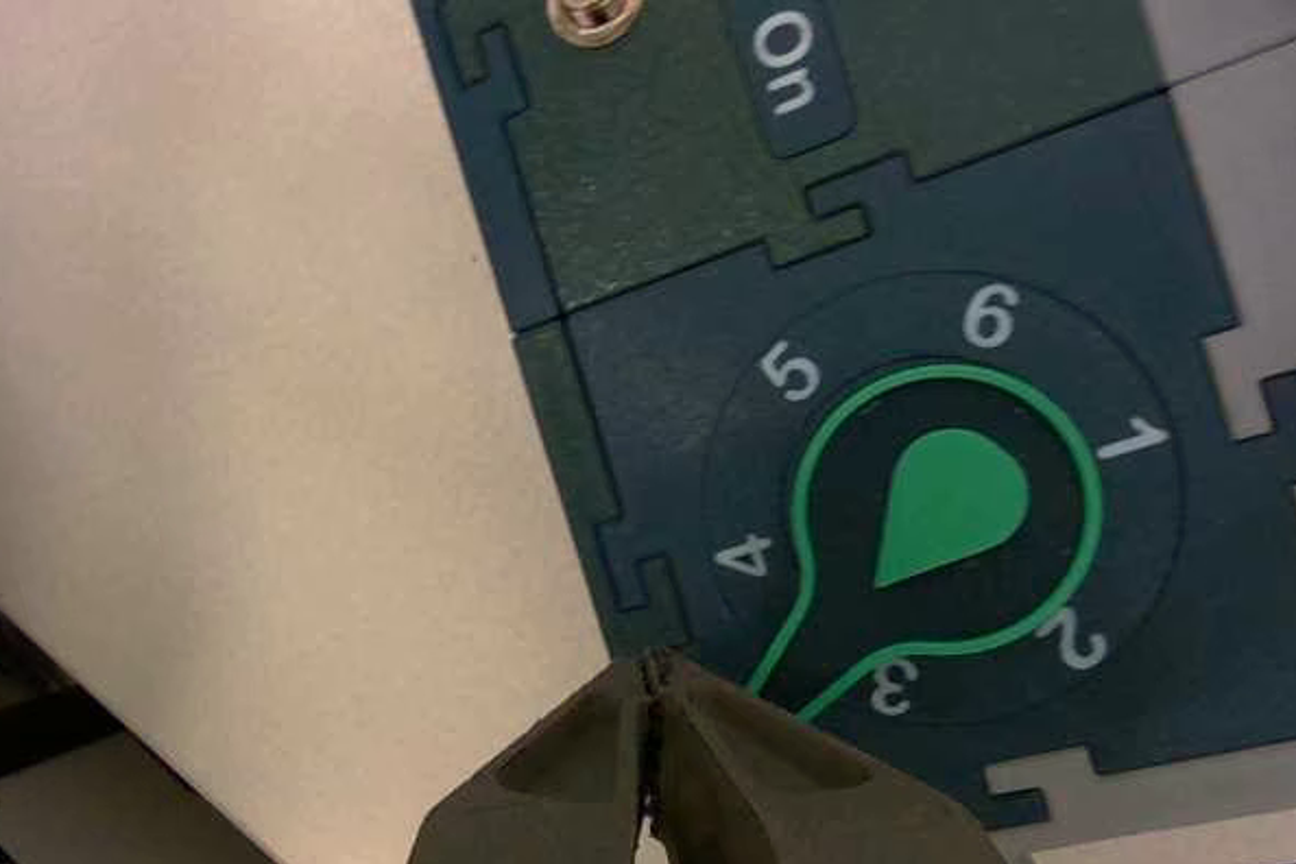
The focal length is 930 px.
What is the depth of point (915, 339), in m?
0.151
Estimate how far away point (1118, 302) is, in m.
0.143
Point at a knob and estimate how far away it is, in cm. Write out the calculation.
Position in the image: (956, 509)
Opposite edges: (882, 518), (1025, 469)
Size in pixels = sqrt((1025 - 882)^2 + (518 - 469)^2) = 151 px
Physical size: about 2.0 cm
Distance = focal length * physical size / size in pixels = 930 * 2.0 / 151 = 12.3 cm
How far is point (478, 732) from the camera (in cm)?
27.1
